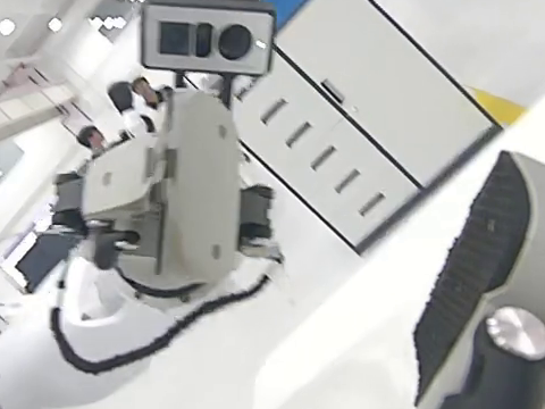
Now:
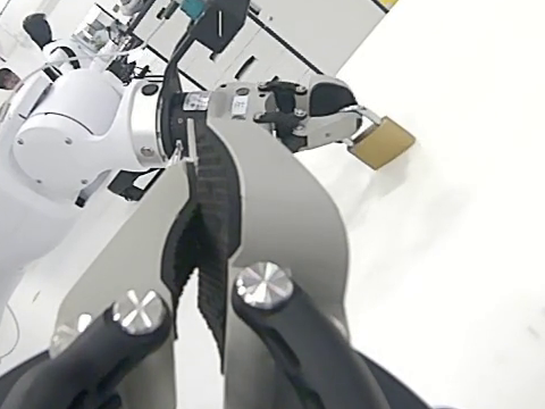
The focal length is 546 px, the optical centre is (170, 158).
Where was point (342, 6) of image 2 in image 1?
[439, 104]
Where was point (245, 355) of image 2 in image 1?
moved
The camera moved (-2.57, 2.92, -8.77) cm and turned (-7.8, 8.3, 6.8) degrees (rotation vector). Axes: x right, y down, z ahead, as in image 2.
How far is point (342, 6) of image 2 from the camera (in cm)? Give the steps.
Match in image 1: (439, 104)
Lens distortion: small
Without the rotation = (439, 104) rotated by (7.8, -8.3, -6.8) degrees = (340, 7)
Disparity in x = 340 - 342 = -2 px, too small to triangulate
Depth by eye ≈ 193.9 cm
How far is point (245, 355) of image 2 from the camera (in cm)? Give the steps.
Match in image 1: it moved, so can't triangulate
Depth by eye ≈ 8.7 cm
